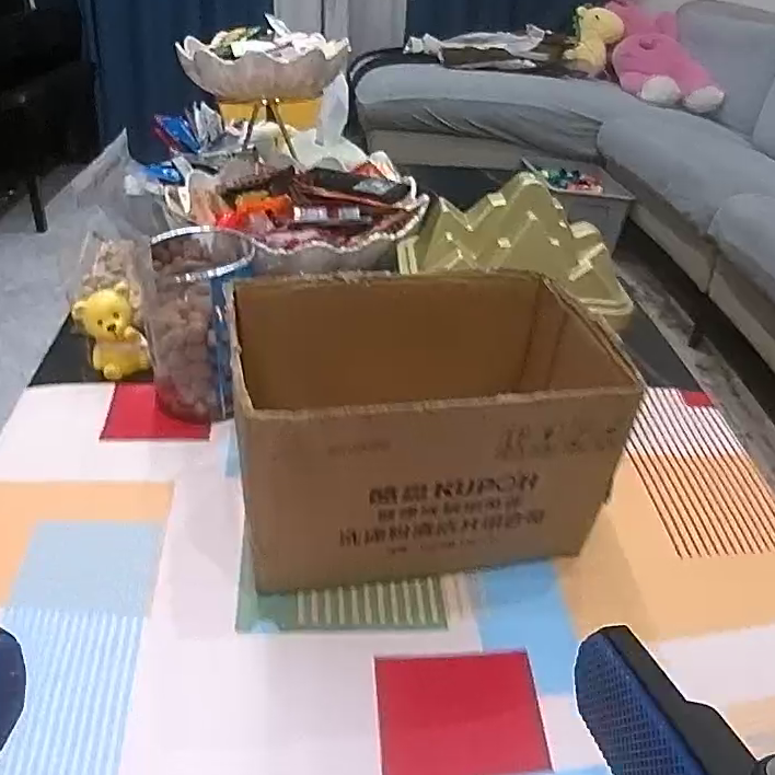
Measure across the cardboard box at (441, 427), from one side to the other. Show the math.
True size: about 20.4 cm
Edges: (428, 275), (454, 570)
Size in the image = sqrt((454 - 428)^2 + (570 - 275)^2) = 296 px
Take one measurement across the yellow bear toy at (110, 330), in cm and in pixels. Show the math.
True size: about 8.7 cm
Edges: (96, 291), (128, 376)
Size in the image = sqrt((128 - 96)^2 + (376 - 291)^2) = 91 px
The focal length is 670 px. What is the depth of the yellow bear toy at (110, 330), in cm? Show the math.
Depth = focal length * true size / size in the image = 670 * 8.7 / 91 = 64.1 cm
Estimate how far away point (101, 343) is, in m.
0.618
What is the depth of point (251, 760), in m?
0.342
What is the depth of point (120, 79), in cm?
239.4
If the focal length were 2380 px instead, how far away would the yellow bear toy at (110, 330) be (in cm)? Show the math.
Depth = focal length * true size / size in the image = 2380 * 8.7 / 91 = 227.5 cm
